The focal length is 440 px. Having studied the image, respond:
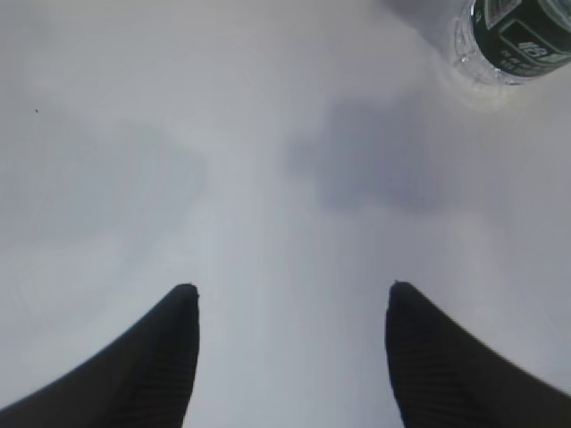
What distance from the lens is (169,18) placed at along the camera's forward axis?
0.26 meters

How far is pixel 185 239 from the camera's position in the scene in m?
0.26

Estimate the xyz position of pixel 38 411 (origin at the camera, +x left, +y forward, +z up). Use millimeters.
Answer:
(36, 66, -29)

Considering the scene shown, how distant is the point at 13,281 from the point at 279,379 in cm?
16.2

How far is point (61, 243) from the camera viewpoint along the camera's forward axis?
25.5 cm

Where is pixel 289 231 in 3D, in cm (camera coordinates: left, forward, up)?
(-0.3, 26.0, -1.1)

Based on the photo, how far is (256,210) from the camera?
0.26 metres

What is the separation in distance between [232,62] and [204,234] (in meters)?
0.10

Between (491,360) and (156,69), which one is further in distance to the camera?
(156,69)

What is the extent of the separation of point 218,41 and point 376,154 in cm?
11.4

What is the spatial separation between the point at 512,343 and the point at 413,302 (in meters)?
0.20

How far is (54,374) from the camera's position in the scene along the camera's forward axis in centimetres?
25.6

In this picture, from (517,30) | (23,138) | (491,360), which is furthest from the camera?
(23,138)

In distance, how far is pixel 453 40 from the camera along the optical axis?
26.0cm

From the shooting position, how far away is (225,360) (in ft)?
0.85

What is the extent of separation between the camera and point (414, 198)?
0.860 feet

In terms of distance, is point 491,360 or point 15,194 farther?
point 15,194

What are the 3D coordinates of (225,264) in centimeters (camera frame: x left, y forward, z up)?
(3.5, 25.9, -3.0)

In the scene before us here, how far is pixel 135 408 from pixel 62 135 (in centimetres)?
22.1

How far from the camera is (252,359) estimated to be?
260mm

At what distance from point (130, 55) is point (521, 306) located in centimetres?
27.3

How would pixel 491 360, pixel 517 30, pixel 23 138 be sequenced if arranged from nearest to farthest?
pixel 491 360 < pixel 517 30 < pixel 23 138

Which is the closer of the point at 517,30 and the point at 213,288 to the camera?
the point at 517,30
